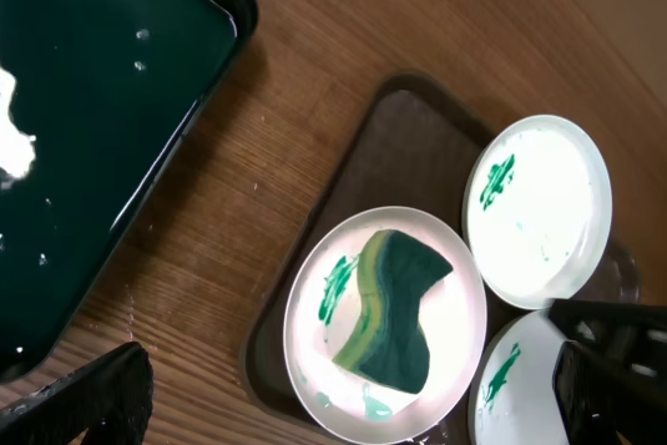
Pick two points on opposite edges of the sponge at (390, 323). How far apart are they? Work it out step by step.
True size ≈ 10.8 cm
Edges: (376, 382), (413, 238)
Apparent size = √((413 − 376)² + (382 − 238)²) = 149 px
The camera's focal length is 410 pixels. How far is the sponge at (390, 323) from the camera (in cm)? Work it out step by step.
Distance from the camera = focal length × true size ÷ apparent size = 410 × 10.8 ÷ 149 = 29.7 cm
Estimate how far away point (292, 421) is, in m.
0.297
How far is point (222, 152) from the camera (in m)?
0.286
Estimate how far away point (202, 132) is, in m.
0.281
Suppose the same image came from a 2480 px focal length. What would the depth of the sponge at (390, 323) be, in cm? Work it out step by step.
Distance from the camera = focal length × true size ÷ apparent size = 2480 × 10.8 ÷ 149 = 179.8 cm
